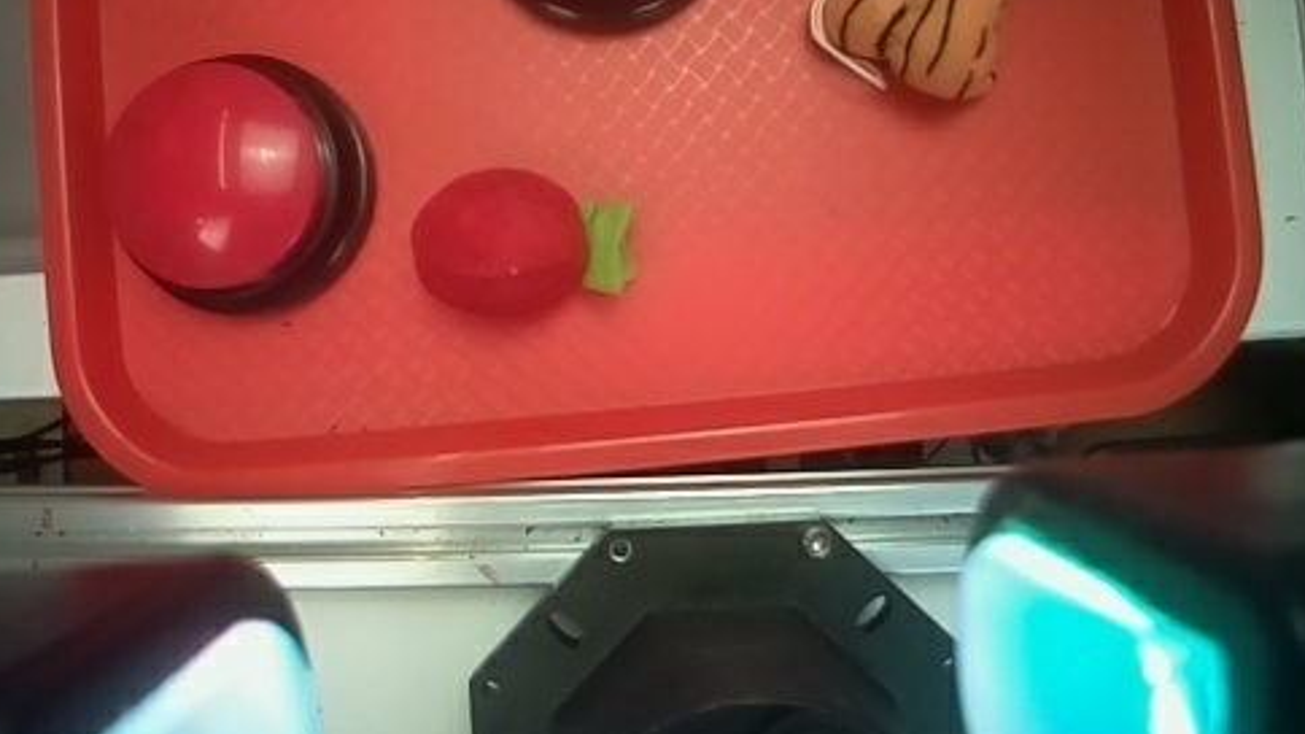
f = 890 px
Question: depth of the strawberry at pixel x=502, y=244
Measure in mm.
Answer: 263 millimetres

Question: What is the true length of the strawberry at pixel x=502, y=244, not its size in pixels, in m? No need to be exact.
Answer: 0.07 metres

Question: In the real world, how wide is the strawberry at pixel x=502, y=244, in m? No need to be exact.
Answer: 0.04 metres

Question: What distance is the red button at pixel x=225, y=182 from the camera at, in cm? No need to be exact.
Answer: 26 centimetres

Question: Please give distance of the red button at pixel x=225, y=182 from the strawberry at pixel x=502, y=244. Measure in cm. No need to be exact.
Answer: 9 centimetres

